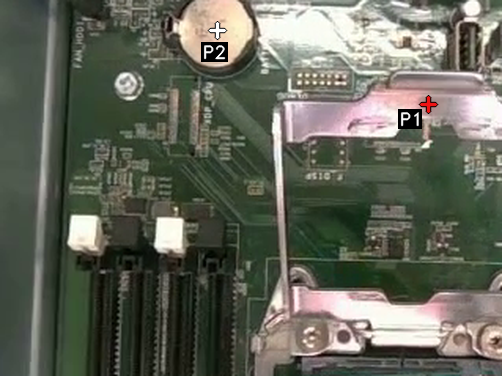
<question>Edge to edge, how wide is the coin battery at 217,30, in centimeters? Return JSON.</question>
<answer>{"result_cm": 2.3}</answer>
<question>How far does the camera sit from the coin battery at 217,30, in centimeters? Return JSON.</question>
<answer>{"result_cm": 16.3}</answer>
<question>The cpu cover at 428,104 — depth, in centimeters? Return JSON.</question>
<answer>{"result_cm": 11.8}</answer>
